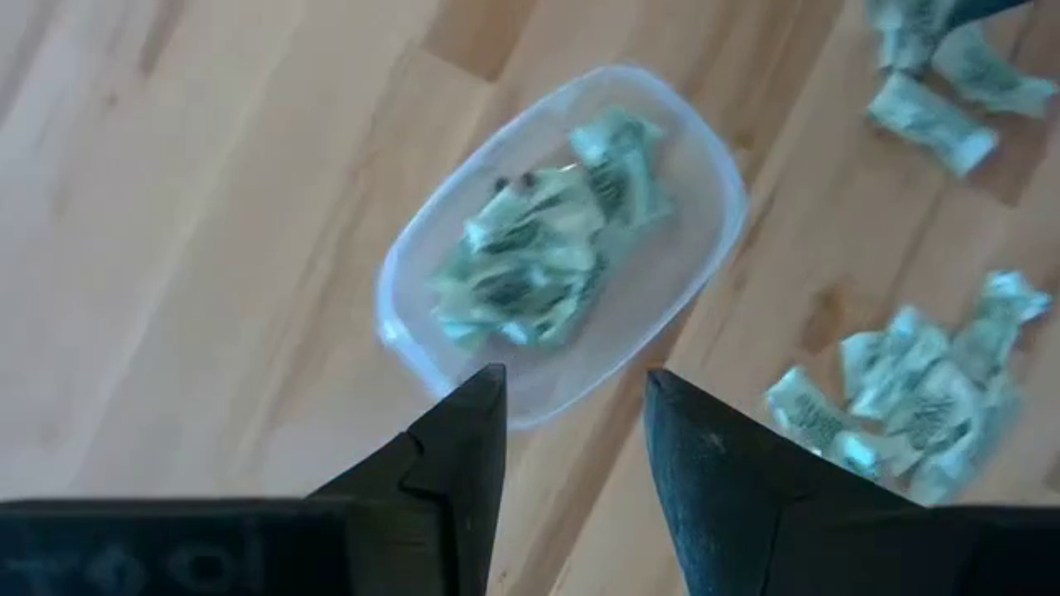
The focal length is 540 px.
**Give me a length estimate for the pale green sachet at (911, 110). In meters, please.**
My estimate is 0.061 metres.

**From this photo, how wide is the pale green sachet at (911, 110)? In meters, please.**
roughly 0.023 metres

